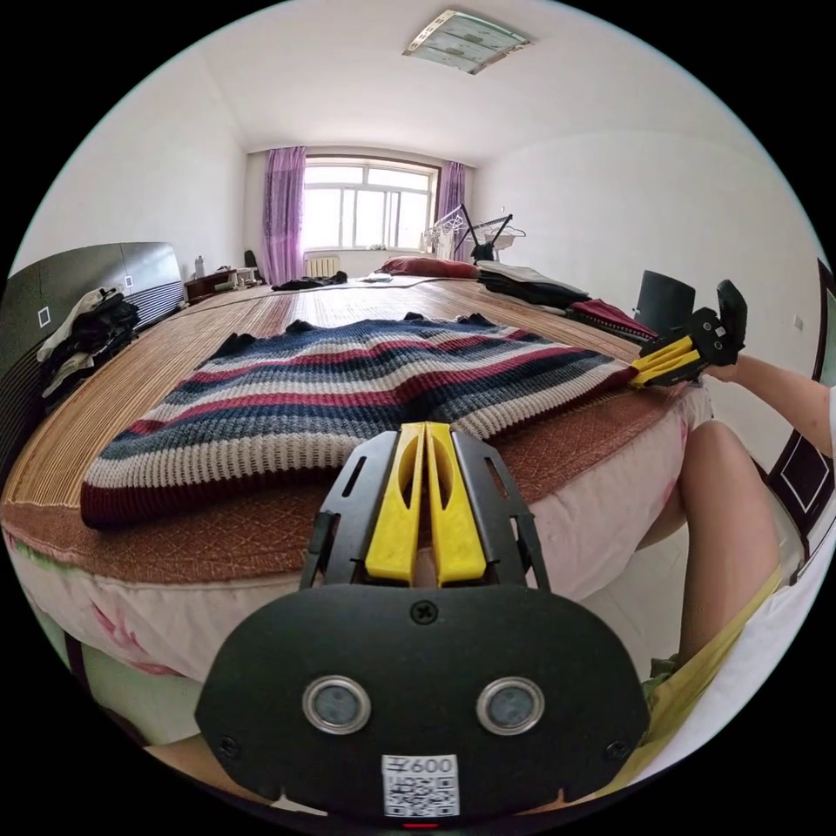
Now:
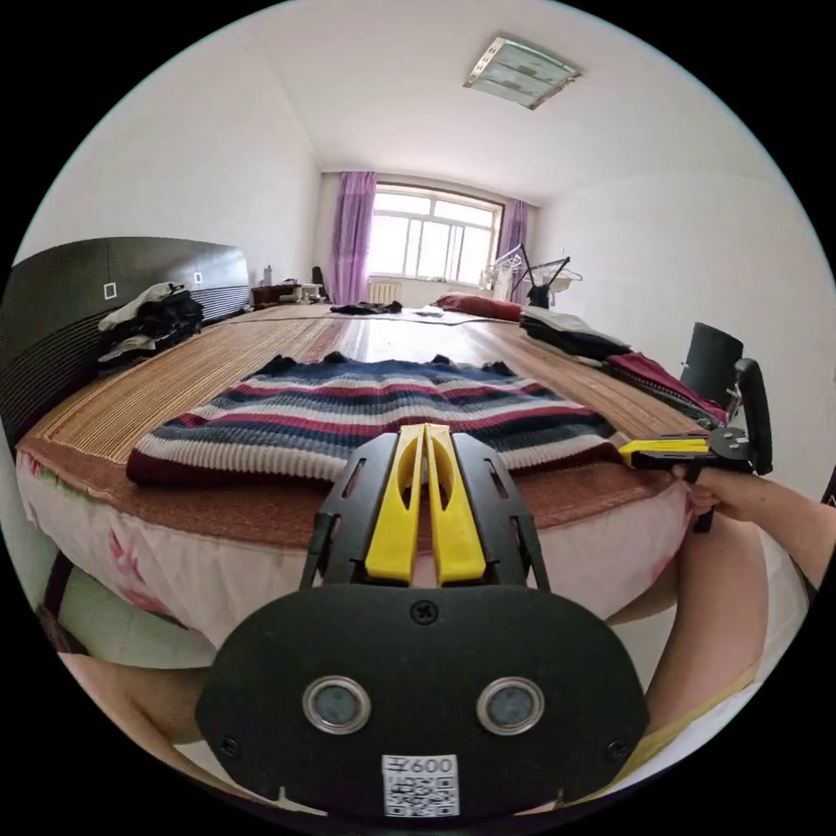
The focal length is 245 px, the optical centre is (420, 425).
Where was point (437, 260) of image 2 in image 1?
[374, 228]
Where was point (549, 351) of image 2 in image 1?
[513, 302]
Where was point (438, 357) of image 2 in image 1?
[410, 314]
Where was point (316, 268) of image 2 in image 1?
[248, 252]
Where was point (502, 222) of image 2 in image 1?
[439, 185]
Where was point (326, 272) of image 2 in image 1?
[259, 254]
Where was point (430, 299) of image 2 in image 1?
[374, 266]
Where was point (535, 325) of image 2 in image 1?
[494, 278]
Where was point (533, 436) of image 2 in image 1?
[546, 379]
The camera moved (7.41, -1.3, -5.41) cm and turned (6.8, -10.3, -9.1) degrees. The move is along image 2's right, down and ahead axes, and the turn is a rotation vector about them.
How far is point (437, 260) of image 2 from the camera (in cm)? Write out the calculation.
Same point in image 1: (374, 228)
Lens distortion: too large to triangulate
Estimated depth ≈ 481.8 cm
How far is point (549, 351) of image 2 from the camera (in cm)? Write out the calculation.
Same point in image 1: (513, 302)
Lens distortion: too large to triangulate
Estimated depth ≈ 95.3 cm
